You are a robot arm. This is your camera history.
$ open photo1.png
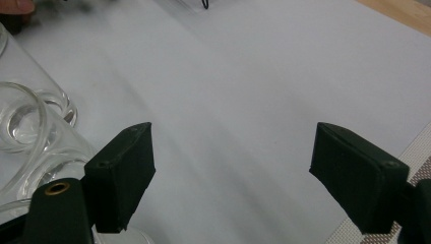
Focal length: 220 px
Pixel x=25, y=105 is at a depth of 19 cm.
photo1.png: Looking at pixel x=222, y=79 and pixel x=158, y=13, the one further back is pixel x=158, y=13.
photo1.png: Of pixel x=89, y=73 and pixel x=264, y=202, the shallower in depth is pixel x=264, y=202.
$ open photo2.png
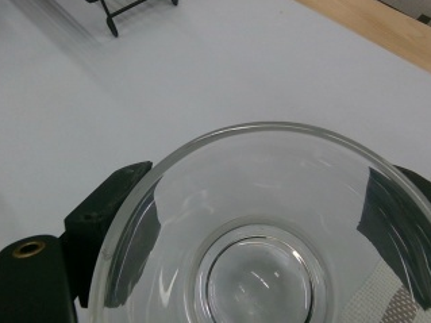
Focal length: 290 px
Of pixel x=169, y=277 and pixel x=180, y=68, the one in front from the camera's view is pixel x=169, y=277.
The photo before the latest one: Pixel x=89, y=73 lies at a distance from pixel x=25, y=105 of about 6 cm.
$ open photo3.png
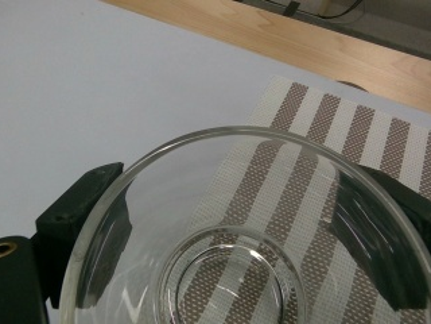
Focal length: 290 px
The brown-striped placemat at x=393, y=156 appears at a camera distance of 18 cm.
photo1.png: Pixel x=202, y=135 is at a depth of 19 cm.
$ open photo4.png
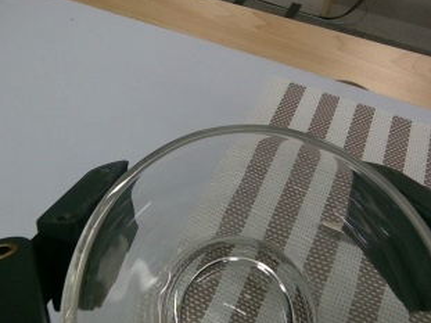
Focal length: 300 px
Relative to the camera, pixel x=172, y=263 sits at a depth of 12 cm.
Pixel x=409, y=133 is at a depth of 18 cm.
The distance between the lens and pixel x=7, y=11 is 25 cm.
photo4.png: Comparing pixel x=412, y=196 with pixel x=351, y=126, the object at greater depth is pixel x=351, y=126.
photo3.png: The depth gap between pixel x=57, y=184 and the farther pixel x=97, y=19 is 8 cm.
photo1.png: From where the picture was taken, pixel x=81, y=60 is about 24 cm away.
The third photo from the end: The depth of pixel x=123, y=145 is 20 cm.
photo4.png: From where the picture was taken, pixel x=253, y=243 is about 13 cm away.
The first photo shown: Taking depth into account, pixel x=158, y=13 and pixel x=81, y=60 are 11 cm apart.
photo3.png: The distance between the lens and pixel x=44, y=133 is 18 cm.
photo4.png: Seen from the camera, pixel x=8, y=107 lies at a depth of 20 cm.
